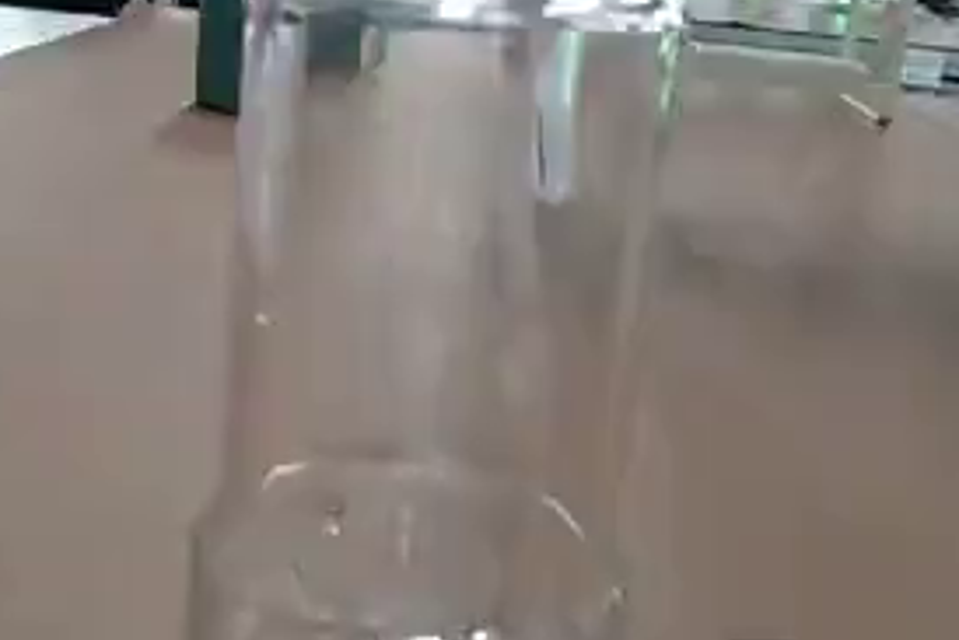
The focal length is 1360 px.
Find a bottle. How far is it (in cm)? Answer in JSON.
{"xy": [460, 15], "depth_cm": 14.4}
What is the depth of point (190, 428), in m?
0.383
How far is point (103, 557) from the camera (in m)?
0.307
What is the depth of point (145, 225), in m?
0.591
